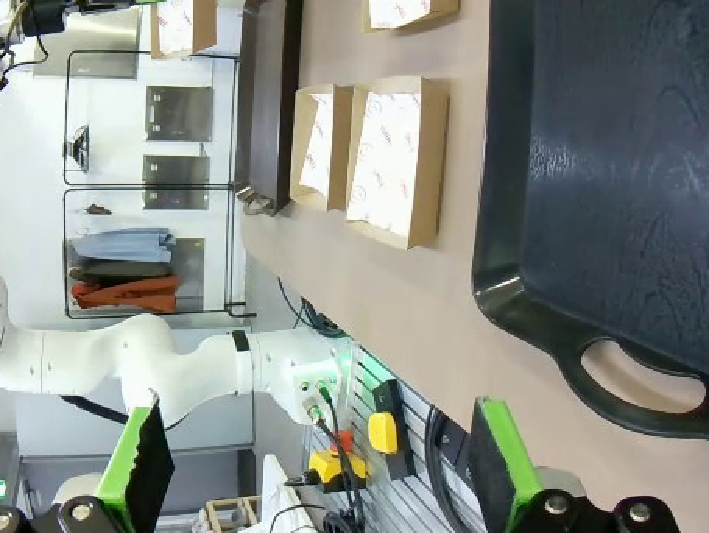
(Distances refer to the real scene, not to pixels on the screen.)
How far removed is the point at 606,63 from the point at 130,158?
400.1cm

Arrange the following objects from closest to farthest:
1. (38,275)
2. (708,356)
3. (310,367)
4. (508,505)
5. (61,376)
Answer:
(508,505), (708,356), (61,376), (310,367), (38,275)

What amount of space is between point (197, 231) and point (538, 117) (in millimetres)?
3969

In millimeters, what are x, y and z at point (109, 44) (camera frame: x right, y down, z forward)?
(-1740, -1604, 3587)

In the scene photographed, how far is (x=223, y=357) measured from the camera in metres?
0.951

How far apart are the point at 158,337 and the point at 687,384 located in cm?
82.2

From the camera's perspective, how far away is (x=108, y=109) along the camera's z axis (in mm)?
3692

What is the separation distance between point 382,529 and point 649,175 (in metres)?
0.761

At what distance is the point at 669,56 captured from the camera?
0.248 meters

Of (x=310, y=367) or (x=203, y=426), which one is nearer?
(x=310, y=367)

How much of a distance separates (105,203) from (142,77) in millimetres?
963

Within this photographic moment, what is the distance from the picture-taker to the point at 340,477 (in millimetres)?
921

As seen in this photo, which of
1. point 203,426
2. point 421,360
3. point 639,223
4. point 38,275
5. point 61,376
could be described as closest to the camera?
point 639,223

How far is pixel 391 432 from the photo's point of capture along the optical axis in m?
0.805

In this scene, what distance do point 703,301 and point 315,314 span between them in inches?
31.79

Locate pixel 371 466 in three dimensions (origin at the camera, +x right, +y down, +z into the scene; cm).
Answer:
(3.1, 32.7, 88.6)

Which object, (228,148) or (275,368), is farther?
(228,148)

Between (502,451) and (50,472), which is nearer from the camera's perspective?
(502,451)

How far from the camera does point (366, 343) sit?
600mm

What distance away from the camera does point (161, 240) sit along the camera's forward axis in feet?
13.132

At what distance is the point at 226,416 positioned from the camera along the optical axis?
4303 millimetres

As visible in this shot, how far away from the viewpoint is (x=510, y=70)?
0.350 metres

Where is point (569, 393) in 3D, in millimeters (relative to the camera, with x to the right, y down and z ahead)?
(135, 79, 331)
